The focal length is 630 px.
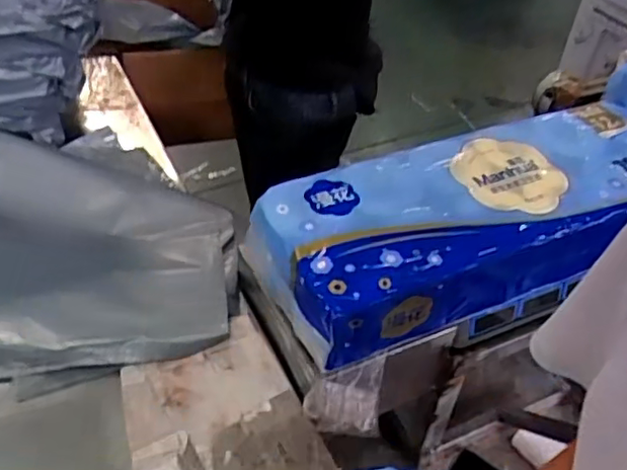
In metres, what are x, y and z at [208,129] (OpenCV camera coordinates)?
(-0.272, -0.273, 1.635)

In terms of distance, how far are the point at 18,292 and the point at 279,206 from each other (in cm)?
34.9

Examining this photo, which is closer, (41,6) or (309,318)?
(309,318)

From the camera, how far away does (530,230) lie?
75.1cm

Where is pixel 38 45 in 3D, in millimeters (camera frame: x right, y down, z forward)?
(-388, -268, 899)

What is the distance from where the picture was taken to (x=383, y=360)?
0.747 m

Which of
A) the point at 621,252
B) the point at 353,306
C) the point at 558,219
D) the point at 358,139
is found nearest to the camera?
the point at 621,252

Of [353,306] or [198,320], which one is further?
[198,320]

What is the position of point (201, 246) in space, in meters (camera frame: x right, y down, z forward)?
(-0.162, 0.017, 0.913)

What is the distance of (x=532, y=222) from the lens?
0.761 metres

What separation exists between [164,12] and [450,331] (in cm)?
105.9

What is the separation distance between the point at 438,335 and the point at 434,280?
0.120m

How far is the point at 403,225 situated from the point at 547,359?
307mm

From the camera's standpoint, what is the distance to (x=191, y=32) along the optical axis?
1475 mm

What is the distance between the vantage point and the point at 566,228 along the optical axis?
761 millimetres

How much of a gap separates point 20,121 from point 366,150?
6.249ft

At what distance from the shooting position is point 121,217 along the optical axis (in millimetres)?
979

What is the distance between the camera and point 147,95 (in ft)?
4.991

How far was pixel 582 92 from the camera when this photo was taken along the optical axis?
3.684 ft

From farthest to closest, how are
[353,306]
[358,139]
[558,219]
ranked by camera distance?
[358,139] > [558,219] > [353,306]

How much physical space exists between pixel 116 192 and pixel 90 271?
0.187 metres

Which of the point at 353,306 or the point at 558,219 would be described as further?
the point at 558,219

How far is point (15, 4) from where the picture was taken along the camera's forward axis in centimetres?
83.4
